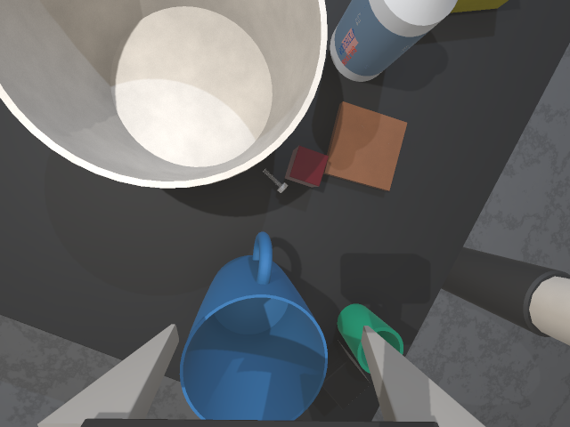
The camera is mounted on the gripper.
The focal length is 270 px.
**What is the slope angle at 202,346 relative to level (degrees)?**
88

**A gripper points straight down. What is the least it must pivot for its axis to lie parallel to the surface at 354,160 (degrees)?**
90

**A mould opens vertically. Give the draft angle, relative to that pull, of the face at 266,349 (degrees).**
2

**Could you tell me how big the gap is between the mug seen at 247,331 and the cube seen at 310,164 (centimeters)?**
6.2

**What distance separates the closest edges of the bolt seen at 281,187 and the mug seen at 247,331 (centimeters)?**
5.5

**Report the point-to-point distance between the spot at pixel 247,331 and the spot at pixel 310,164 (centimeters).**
19.6

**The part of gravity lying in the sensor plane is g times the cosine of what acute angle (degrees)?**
80

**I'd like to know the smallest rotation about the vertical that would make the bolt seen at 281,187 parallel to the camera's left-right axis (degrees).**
43

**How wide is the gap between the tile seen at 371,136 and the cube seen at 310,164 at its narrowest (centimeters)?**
0.6

